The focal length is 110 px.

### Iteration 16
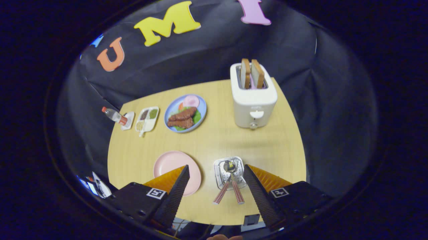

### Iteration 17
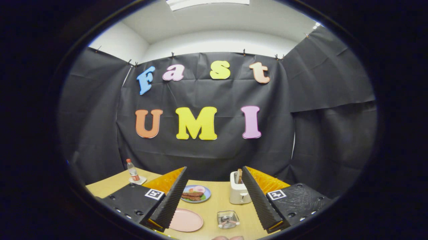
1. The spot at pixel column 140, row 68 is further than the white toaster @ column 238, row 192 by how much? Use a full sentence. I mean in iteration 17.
The depth gap between the white toaster @ column 238, row 192 and the farther spot at pixel column 140, row 68 is 53.3 centimetres.
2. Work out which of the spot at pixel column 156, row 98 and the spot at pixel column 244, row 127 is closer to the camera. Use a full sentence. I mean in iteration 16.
Looking at the spot at pixel column 156, row 98 and the spot at pixel column 244, row 127, what sits nearer the lens is the spot at pixel column 244, row 127.
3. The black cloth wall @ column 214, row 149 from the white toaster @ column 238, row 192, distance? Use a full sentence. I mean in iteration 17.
The black cloth wall @ column 214, row 149 and the white toaster @ column 238, row 192 sit about 47.9 centimetres from each other.
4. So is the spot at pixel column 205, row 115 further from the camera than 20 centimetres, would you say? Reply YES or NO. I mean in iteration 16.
YES
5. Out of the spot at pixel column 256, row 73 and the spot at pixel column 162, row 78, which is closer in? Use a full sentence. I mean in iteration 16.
Between the spot at pixel column 256, row 73 and the spot at pixel column 162, row 78, the one that comes first in depth is the spot at pixel column 256, row 73.
